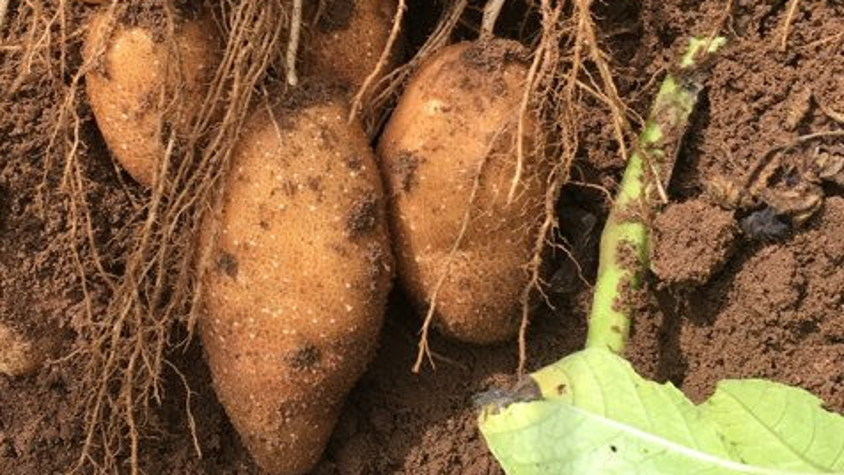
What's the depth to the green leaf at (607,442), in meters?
The estimated depth of the green leaf at (607,442) from the camera is 0.610 m.
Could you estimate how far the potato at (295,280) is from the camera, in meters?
From where the picture was taken, the potato at (295,280) is about 0.670 m away.
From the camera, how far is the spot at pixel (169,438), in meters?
The distance from the camera to the spot at pixel (169,438) comes out to 0.711 m.
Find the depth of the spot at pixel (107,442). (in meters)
The spot at pixel (107,442) sits 0.688 m from the camera.
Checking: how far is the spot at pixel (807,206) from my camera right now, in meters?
The distance between the lens and the spot at pixel (807,206) is 0.652 m.
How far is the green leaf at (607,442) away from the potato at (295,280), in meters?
The distance of the green leaf at (607,442) from the potato at (295,280) is about 0.120 m.
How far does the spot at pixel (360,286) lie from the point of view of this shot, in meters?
The camera is separated from the spot at pixel (360,286) by 0.674 m.
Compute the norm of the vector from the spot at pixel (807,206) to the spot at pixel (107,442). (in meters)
Measured in 3D, the distance from the spot at pixel (807,206) to the spot at pixel (107,442) is 0.249 m.
